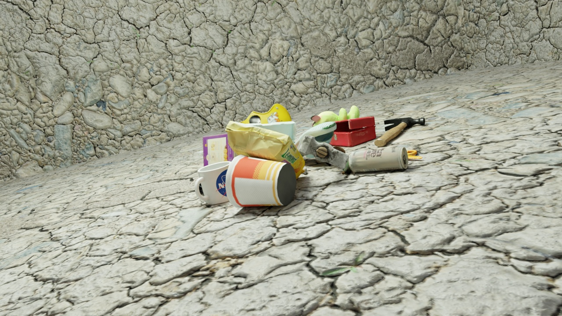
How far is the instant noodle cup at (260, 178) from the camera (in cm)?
91.4
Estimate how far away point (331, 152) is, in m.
1.076
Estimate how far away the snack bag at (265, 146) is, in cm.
102.4
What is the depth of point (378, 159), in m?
0.964
